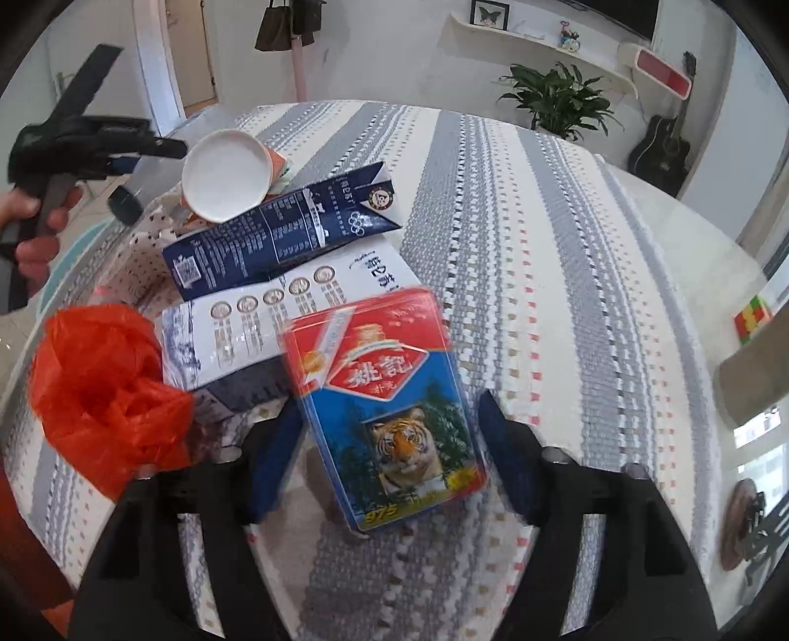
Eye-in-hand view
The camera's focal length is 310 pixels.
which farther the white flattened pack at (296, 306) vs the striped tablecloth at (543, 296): the striped tablecloth
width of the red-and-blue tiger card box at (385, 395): 5.3 cm
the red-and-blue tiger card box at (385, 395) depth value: 9.9 cm
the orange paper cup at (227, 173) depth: 13.7 cm
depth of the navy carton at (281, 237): 15.2 cm
